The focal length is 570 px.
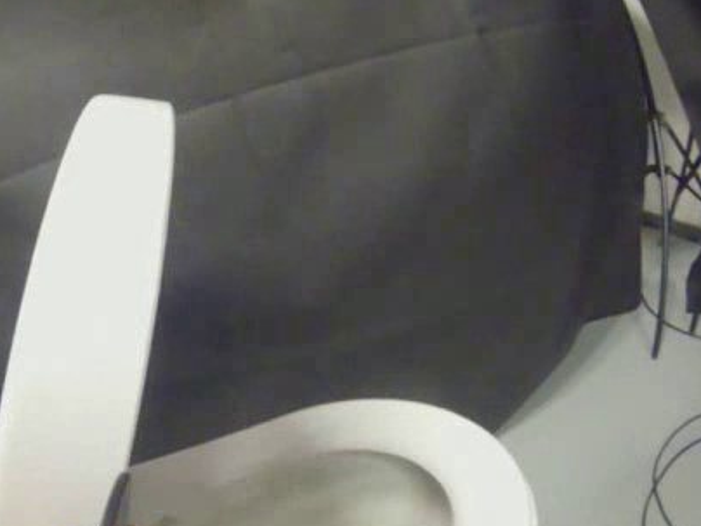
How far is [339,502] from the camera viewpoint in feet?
1.477

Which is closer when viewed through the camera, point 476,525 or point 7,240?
point 476,525

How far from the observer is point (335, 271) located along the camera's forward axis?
0.764 m

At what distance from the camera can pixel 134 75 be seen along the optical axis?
24.18 inches

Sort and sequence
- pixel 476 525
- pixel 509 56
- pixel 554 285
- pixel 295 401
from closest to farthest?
pixel 476 525 < pixel 509 56 < pixel 295 401 < pixel 554 285

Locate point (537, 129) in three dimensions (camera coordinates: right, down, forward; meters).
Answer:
(0.293, -0.219, 0.792)

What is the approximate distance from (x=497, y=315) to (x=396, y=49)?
1.498 ft

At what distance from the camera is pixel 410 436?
46.0 cm

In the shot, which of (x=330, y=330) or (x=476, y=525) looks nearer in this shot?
(x=476, y=525)

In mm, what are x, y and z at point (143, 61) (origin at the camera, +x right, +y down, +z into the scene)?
(-222, -282, 613)

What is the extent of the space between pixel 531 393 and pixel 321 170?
0.661m

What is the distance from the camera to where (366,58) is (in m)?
0.691

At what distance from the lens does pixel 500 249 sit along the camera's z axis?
836mm

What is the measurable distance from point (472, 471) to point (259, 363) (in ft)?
1.413

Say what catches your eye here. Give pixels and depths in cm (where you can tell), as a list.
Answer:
- grey floor [618,407]
- white toilet lid [89,320]
- white seat [497,511]: 37.8 cm

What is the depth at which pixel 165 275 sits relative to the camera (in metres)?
0.699

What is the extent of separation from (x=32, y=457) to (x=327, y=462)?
0.388 m

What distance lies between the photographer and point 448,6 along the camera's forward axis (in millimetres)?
697
